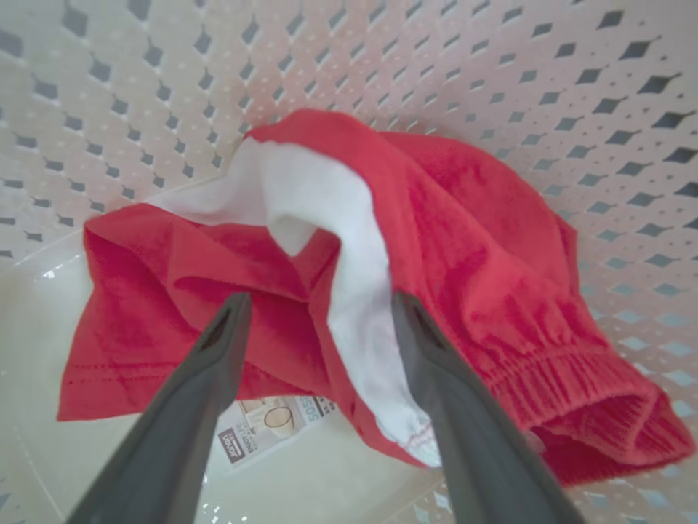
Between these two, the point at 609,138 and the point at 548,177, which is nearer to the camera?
the point at 609,138

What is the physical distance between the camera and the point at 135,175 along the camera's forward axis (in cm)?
14.8

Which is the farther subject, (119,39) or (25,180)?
(25,180)

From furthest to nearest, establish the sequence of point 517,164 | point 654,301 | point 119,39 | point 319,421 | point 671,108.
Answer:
point 319,421 → point 517,164 → point 654,301 → point 671,108 → point 119,39

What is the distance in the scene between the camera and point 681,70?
10.5 centimetres

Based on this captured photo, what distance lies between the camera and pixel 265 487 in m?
0.184

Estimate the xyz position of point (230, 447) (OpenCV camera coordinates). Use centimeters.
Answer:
(-6.4, 10.0, 18.1)

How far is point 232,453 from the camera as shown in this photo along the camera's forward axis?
0.595 ft

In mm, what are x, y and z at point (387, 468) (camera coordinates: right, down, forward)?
(22, 114, 189)

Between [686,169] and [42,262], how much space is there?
25.6cm

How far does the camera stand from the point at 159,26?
0.092 metres

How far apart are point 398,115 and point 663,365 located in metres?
0.155

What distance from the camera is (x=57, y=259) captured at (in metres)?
0.156

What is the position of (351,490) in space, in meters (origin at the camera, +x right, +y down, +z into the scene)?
(0.002, 0.124, 0.183)

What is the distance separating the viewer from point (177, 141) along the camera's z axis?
14.3 centimetres

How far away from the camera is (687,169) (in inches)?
4.51

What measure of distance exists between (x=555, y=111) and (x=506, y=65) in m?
0.025

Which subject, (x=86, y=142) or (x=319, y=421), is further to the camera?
(x=319, y=421)

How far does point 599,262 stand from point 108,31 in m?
0.185

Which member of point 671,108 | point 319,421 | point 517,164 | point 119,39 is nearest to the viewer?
point 119,39

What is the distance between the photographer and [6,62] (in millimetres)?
78

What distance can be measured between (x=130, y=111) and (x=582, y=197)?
0.172 meters
